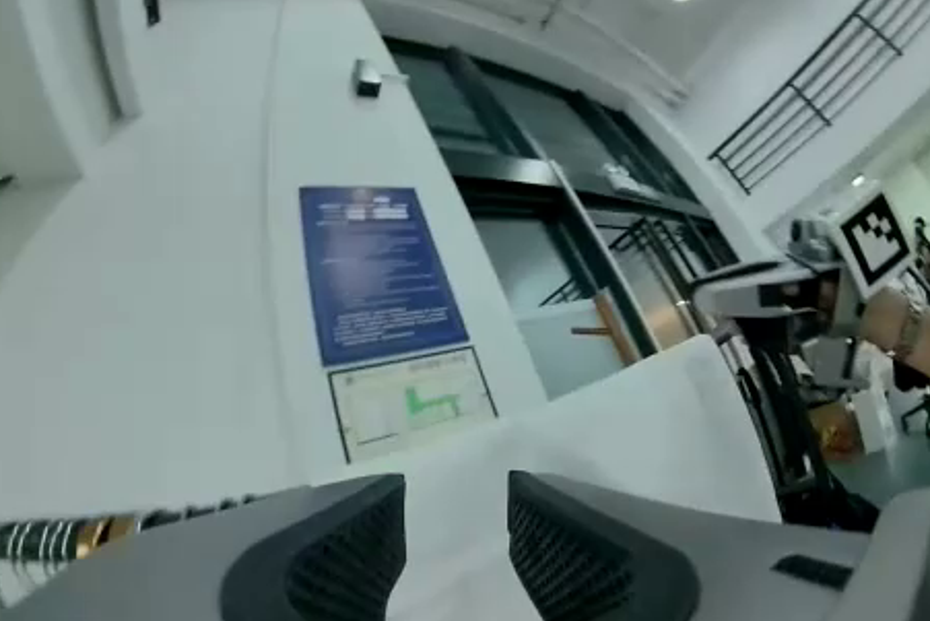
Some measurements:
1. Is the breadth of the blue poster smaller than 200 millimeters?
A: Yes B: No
B
